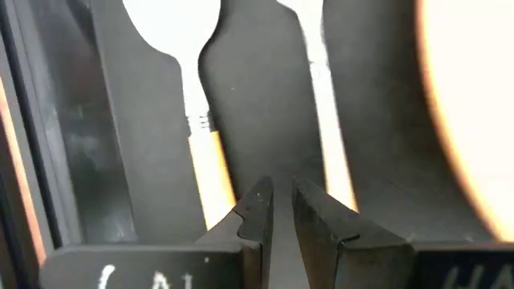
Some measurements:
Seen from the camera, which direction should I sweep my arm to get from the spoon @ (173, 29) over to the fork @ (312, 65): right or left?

right

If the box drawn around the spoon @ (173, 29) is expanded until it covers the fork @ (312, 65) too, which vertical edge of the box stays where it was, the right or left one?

left

